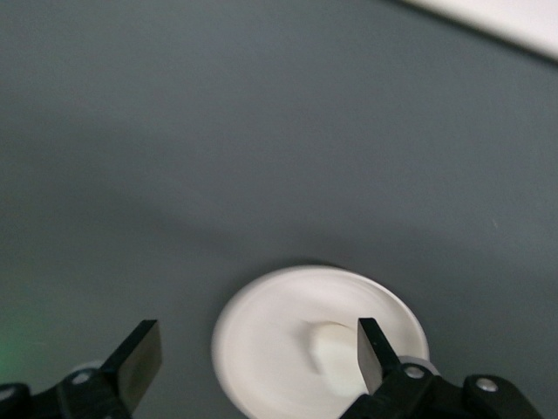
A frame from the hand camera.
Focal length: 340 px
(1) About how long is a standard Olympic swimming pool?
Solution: An Olympic swimming pool is 50 metres long.
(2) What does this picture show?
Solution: A gripper with two dark fingers is held above a grey surface, near a round white dish that has a pale object in it.
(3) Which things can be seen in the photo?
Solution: A round white dish, a pale rounded object, two dark gripper fingers, a grey surface and part of a white object at the top right.
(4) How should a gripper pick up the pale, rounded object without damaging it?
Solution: Gently, with a light grip
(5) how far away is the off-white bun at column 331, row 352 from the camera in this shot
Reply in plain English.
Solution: I'd say 34.1 centimetres.
